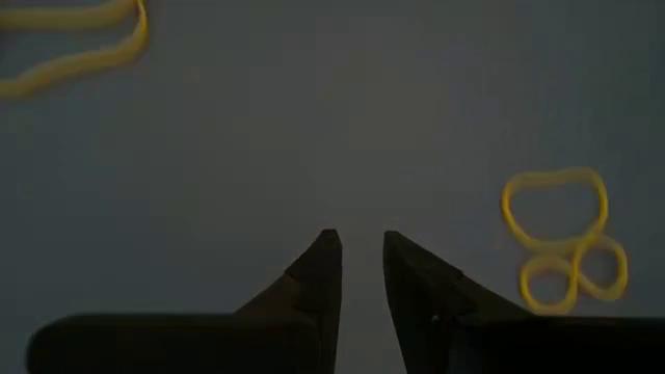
How far does the camera sit from the surface at column 489, row 271? Give it in inches. Number only.
=> 6.8
The surface at column 298, row 117 and the surface at column 539, row 47: which is further from the camera?
=> surface at column 539, row 47
Tell me the distance from the viewpoint to the surface at column 433, row 175. Give it in inches. Number only.
=> 6.8
distance from camera to the surface at column 135, row 241? Give it in inches. Number only.
=> 5.6
